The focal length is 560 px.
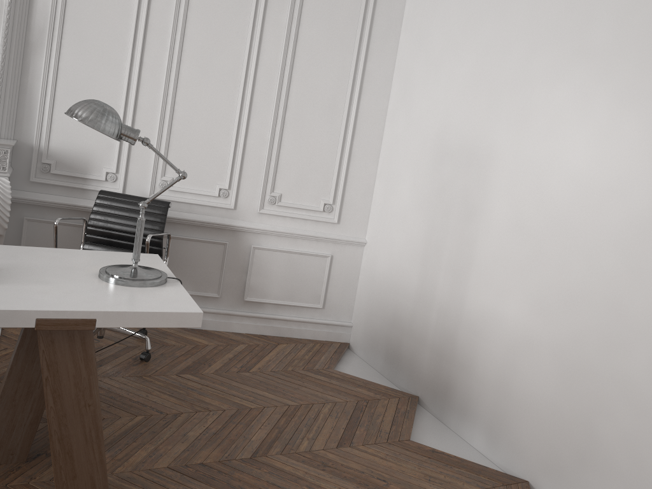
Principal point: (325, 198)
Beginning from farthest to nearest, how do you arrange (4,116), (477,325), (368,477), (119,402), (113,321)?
(4,116) → (477,325) → (119,402) → (368,477) → (113,321)

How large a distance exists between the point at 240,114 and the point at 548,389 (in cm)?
256

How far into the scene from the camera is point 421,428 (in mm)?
3139

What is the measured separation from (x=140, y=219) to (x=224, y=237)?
5.65 feet

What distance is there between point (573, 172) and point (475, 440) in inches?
59.6

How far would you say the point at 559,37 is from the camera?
9.20 feet

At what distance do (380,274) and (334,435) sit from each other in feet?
4.50

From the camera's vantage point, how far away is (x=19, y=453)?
2199 millimetres

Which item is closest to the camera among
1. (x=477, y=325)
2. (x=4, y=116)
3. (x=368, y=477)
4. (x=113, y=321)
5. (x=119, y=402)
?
(x=113, y=321)

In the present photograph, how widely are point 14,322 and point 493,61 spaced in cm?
267

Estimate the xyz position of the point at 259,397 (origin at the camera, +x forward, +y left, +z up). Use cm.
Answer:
(310, 37, -110)

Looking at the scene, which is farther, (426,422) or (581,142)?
(426,422)

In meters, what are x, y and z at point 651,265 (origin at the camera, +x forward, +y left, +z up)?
(2.27, -1.31, -0.27)

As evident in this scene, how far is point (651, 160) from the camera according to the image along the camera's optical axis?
91.2 inches

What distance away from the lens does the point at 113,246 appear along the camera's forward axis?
3540 mm

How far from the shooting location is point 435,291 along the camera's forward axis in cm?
344

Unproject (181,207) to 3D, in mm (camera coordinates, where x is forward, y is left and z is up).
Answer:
(3923, 1010, -59)

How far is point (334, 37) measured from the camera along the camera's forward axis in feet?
13.1

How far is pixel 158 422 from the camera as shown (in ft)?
8.76

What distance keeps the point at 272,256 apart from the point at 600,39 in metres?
2.50

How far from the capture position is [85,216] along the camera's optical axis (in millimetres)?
3810

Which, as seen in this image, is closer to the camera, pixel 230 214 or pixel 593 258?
pixel 593 258

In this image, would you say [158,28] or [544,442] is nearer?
[544,442]
